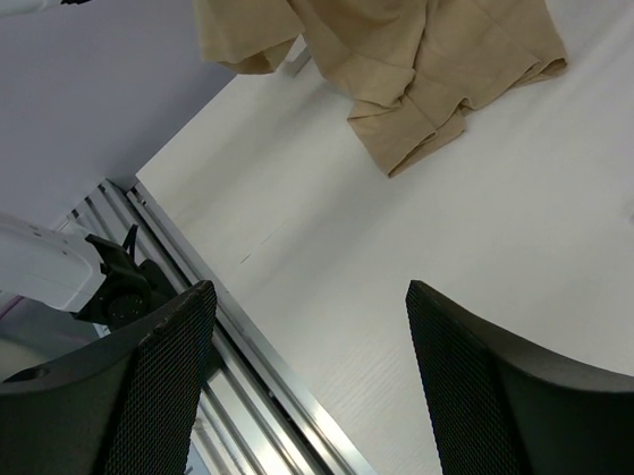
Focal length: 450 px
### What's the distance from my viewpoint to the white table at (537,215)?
From where the picture was taken, the white table at (537,215) is about 17.5 in away.

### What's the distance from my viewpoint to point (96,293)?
From where the picture was taken, point (96,293) is about 16.9 in away.

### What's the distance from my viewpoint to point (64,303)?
From where the picture was taken, point (64,303) is about 16.3 in away.

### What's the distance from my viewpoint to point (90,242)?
From where the picture was taken, point (90,242) is about 17.7 in away.

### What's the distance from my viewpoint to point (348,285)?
From where the picture was taken, point (348,285) is about 19.3 in away.

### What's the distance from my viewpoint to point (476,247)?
From where the picture was taken, point (476,247) is about 17.9 in away.

